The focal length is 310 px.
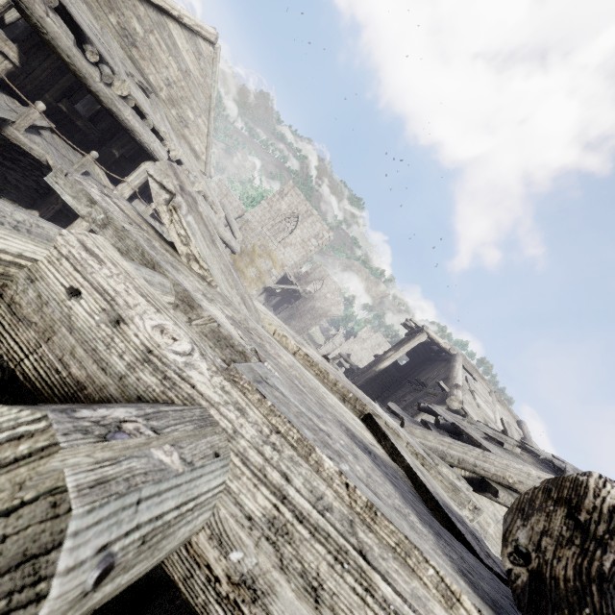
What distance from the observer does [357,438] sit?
5.13 ft

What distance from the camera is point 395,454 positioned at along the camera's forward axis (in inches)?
72.2

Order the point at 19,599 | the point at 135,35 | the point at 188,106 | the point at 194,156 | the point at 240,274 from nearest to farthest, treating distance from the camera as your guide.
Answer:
the point at 19,599
the point at 135,35
the point at 188,106
the point at 194,156
the point at 240,274

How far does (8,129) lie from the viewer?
687 centimetres

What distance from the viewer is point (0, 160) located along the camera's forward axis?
897 centimetres

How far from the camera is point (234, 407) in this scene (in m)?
0.83

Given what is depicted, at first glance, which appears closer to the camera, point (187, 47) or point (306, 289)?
point (187, 47)

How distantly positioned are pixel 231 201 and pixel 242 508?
98.7ft

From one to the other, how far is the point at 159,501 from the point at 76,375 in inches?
17.7

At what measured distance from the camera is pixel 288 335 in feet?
8.45

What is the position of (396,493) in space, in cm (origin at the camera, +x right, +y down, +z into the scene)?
(31, 65, 108)

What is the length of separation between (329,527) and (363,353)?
48.9 metres

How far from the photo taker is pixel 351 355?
159 ft

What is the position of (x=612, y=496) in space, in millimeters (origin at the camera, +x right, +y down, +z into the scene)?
(804, 498, 811)

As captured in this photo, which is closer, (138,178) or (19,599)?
(19,599)

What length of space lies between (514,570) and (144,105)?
1186 centimetres

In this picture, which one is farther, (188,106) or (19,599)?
(188,106)

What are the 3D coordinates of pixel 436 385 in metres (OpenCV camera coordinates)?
(6.31, 3.82, 15.02)

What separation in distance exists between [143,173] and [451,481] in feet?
37.4

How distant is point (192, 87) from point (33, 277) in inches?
540

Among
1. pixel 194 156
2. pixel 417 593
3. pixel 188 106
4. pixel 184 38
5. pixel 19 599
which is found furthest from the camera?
pixel 194 156

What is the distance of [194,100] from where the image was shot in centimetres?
1176

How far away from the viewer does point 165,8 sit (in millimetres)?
9195
